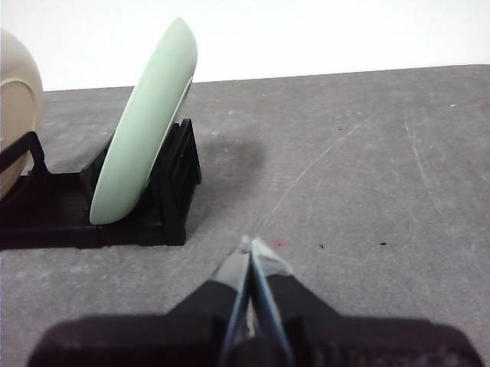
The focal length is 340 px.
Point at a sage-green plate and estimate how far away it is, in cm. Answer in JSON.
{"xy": [157, 97], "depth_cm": 23.3}
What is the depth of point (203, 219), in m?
0.347
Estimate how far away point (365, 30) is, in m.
0.664
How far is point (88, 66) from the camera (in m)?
0.732
